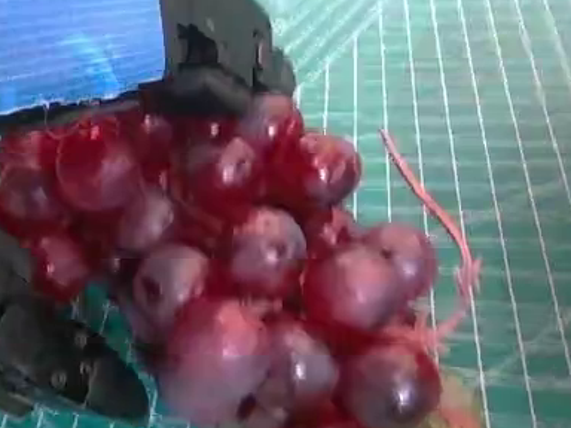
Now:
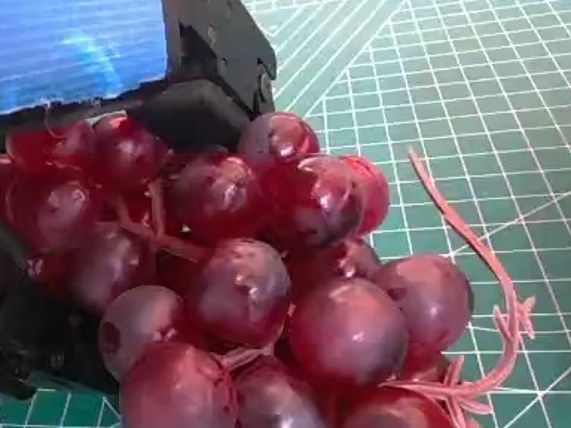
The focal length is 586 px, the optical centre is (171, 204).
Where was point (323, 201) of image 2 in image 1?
moved
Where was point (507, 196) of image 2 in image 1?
[488, 185]
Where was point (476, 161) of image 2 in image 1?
[465, 145]
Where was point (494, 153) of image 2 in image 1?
[483, 139]
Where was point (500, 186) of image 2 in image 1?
[483, 173]
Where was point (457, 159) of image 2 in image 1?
[447, 142]
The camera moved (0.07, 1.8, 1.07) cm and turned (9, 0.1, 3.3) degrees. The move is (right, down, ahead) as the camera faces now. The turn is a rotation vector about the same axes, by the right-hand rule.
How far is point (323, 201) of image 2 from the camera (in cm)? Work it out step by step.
In image 1: it moved, so can't triangulate
Estimated depth: about 10.1 cm
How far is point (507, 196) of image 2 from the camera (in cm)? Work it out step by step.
In image 1: (488, 185)
Lens distortion: small
Without the rotation = (488, 185) rotated by (-9, -0.1, -3.3) degrees = (489, 259)
Parallax in y = 259 - 196 = 63 px
Pixels from centre = 259 - 204 = 55 px
Depth = (focal length * move down - pixels from centre * move ahead) / parallax = (586 * 1.8 - 55 * 1.07) / 63 = (1054.8 - 58.85) / 63 = 995.95 / 63 = 15.8 cm
